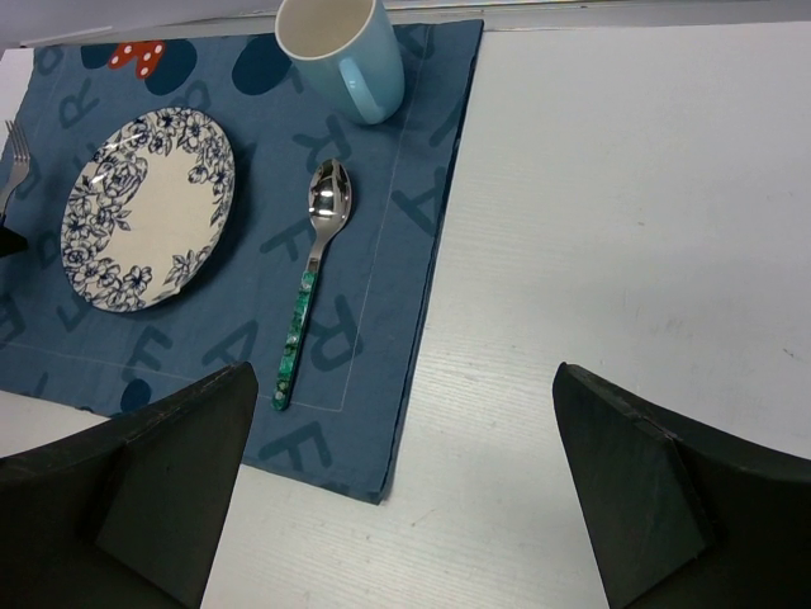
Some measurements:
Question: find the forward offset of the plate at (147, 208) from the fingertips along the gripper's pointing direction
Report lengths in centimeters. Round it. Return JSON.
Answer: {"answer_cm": 32}

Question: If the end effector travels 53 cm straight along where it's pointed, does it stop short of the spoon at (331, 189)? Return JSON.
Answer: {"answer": false}

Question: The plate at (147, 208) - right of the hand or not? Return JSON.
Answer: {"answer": false}

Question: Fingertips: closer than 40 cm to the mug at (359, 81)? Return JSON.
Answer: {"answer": true}

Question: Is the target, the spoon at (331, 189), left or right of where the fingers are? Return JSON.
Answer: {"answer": "left"}

